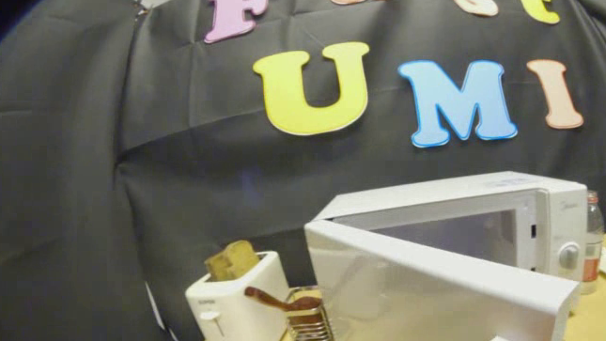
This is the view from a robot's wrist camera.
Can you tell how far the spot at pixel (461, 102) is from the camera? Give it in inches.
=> 33 inches
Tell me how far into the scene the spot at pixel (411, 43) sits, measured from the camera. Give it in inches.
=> 35 inches
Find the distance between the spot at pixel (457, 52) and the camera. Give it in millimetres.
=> 862 millimetres
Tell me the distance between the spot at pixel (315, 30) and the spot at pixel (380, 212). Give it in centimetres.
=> 82 centimetres
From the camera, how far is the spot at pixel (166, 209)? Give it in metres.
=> 0.87 metres
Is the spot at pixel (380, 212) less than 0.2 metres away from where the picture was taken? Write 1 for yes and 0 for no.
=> 0
